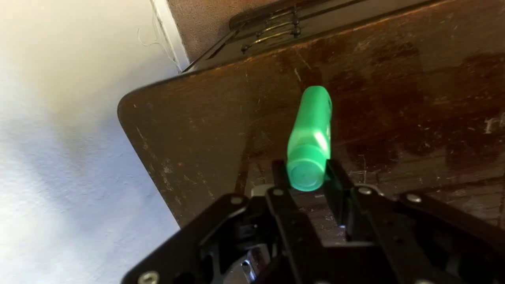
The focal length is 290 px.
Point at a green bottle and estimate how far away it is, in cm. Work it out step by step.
Location: (309, 138)
Edge pixels: (289, 137), (330, 139)
Size in pixels = sqrt((330 - 289)^2 + (139 - 137)^2) = 41 px
Real size ≈ 2.5 cm
Distance from the camera = focal length * real size / size in pixels = 290 * 2.5 / 41 = 17.7 cm
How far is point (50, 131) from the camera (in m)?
0.51
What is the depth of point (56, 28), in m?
0.56
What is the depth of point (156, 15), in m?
0.94
